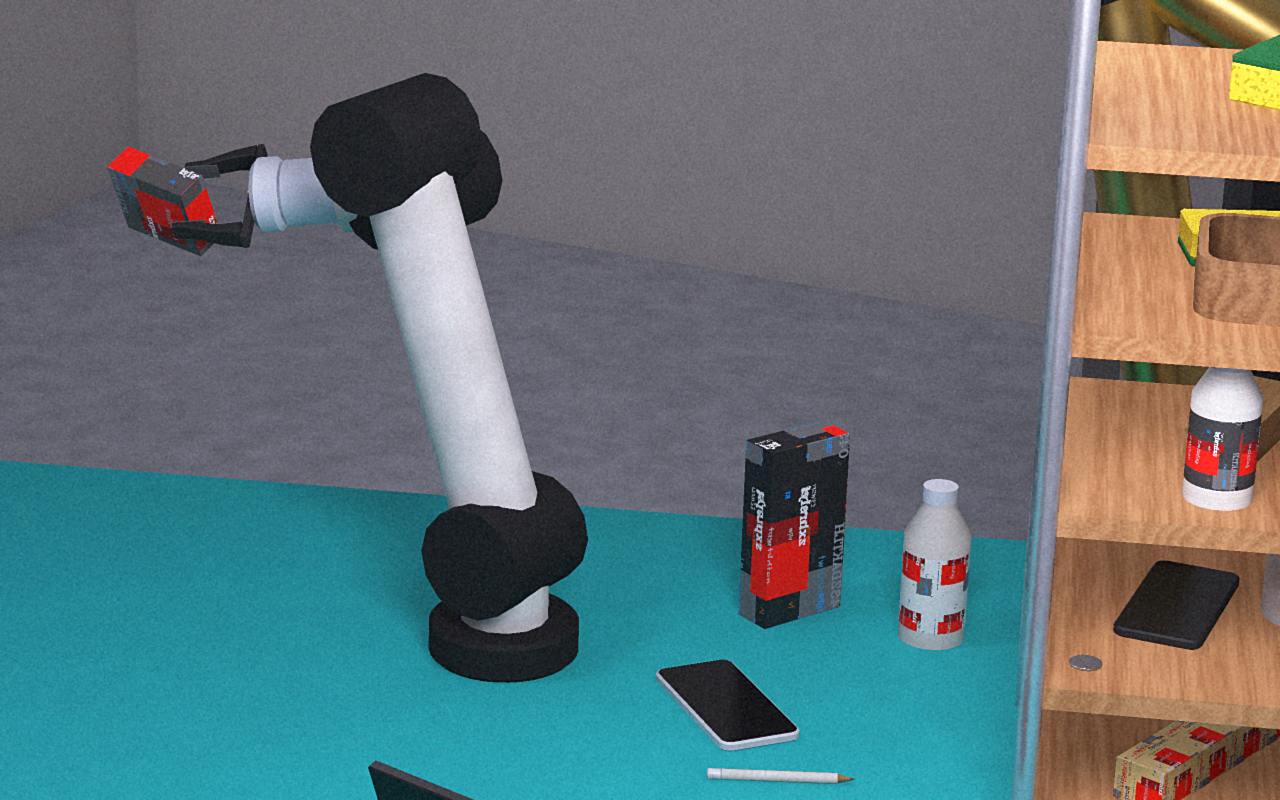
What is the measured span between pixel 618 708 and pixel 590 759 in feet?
0.313

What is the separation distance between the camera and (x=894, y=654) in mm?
2800

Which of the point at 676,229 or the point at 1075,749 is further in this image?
the point at 676,229

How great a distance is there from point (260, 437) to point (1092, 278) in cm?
270.2

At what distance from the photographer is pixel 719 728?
2.640 metres

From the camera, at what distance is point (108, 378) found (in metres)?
5.159

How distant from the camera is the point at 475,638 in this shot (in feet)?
8.936

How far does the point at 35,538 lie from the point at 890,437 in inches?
88.66

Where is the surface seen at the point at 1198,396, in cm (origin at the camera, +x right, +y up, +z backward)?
(40.5, 0.3, -234.1)

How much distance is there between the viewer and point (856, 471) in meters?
4.886

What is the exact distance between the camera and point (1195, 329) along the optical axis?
2305mm

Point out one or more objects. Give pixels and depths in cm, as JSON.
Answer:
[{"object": "pen", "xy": [776, 776], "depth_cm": 256.9}, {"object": "phone", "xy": [1176, 605], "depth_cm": 251.4}]

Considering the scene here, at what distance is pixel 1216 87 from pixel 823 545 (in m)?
0.642

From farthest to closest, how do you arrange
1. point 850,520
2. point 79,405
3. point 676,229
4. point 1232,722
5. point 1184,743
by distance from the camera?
point 676,229 > point 79,405 > point 850,520 > point 1184,743 > point 1232,722

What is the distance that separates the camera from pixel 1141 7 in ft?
8.570

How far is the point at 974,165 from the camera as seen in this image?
216.15 inches

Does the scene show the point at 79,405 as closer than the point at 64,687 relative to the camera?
No

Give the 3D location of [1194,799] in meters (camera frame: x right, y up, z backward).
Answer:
(0.434, -0.313, -2.529)
